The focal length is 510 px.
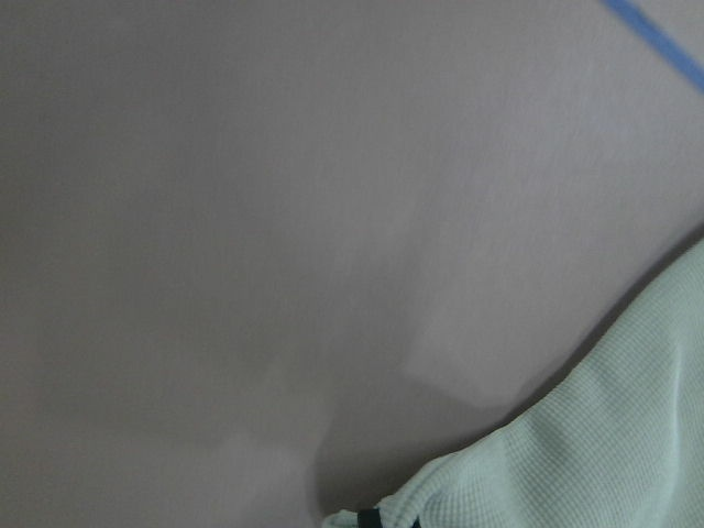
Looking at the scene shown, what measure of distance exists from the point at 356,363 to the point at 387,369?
0.013m

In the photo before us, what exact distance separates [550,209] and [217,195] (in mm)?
140

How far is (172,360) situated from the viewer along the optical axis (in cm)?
18.6

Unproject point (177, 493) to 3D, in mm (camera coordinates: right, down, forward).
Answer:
(-62, 81, 182)

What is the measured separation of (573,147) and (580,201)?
0.024m

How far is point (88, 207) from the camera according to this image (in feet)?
0.608

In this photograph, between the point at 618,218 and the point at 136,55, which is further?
the point at 618,218

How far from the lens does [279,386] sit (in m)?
0.193

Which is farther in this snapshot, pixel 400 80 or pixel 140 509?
pixel 400 80

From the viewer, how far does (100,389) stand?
18.0 cm

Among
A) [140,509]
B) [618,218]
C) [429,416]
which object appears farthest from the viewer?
[618,218]

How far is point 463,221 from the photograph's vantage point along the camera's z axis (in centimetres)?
21.3

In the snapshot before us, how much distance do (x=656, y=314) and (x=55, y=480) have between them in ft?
0.805

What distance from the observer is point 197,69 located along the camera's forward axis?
19.6 centimetres

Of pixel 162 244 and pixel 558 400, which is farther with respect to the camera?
pixel 558 400

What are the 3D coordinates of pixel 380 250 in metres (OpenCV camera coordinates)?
(0.011, -0.007, 0.204)

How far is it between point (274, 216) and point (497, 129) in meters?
0.103

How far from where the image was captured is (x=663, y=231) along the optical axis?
9.17 inches

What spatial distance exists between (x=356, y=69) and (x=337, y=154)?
37mm

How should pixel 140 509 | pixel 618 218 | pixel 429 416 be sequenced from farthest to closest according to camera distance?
pixel 618 218, pixel 429 416, pixel 140 509

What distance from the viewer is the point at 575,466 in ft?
0.655

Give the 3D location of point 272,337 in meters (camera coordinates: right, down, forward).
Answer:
(-0.030, 0.027, 0.194)

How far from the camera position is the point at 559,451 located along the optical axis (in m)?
0.202
